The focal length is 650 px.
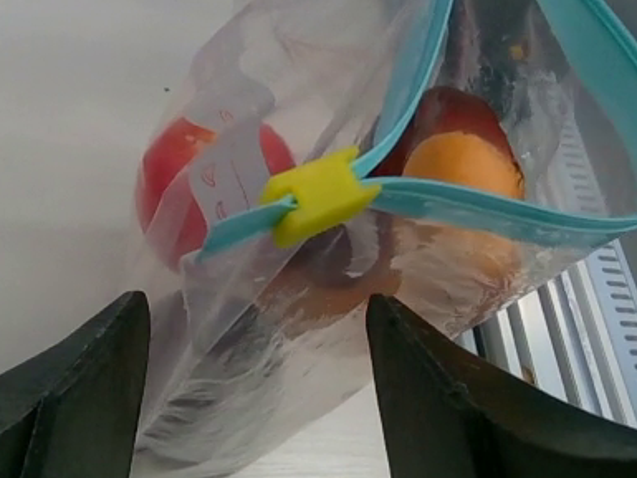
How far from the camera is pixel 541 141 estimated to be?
6.09 inches

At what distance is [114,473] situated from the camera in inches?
4.44

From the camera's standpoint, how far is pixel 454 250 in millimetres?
134

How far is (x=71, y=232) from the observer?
383 mm

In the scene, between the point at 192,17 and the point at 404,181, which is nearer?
the point at 404,181

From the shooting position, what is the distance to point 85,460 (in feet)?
0.31

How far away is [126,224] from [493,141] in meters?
0.29

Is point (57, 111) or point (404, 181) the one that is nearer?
point (404, 181)

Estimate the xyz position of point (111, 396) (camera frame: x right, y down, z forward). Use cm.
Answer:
(-3.6, 2.7, 11.0)

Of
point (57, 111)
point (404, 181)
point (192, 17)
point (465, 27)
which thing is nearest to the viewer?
point (404, 181)

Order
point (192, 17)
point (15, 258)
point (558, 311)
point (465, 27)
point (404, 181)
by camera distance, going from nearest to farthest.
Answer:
point (404, 181) → point (465, 27) → point (15, 258) → point (558, 311) → point (192, 17)

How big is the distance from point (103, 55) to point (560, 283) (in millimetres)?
375

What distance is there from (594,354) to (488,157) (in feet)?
1.18

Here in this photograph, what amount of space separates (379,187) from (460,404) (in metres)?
0.04

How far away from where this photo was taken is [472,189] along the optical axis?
0.378ft

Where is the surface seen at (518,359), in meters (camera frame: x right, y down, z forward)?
(0.132, 0.080, 0.438)

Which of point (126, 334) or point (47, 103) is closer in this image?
point (126, 334)

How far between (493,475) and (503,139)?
0.322 feet

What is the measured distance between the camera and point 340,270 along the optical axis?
0.463 feet

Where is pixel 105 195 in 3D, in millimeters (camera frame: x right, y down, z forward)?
(-137, -28, 403)

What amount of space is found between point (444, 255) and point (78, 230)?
304 mm

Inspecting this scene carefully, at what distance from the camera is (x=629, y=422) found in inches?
17.30

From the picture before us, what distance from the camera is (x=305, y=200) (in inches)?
4.55
